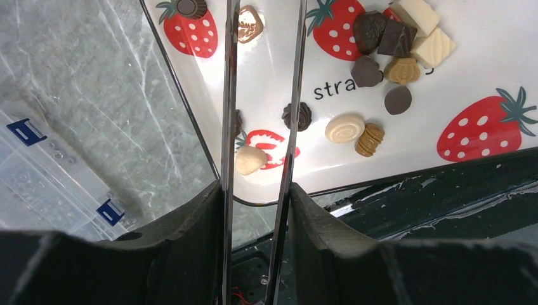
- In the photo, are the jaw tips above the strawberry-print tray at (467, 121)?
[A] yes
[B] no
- B
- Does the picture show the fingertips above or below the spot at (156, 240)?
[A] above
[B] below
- A
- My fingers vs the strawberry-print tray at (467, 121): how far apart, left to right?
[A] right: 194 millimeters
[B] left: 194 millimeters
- A
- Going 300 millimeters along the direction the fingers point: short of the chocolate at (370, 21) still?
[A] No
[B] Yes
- A
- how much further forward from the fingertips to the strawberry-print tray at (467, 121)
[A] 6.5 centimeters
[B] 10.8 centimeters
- B
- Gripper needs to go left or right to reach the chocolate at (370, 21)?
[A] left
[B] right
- B
